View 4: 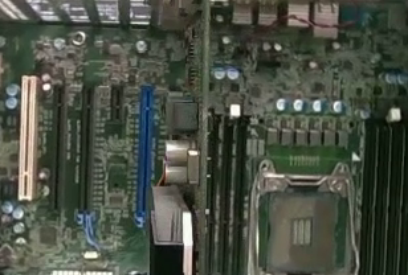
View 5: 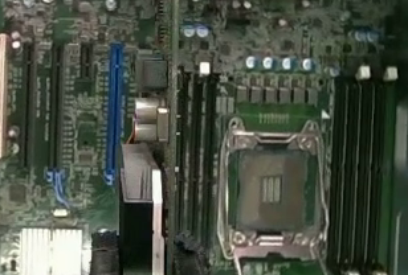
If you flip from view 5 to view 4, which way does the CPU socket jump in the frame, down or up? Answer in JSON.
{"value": "down"}
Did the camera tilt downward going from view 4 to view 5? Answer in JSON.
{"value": "yes"}
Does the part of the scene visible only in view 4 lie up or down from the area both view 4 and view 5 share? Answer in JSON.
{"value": "up"}
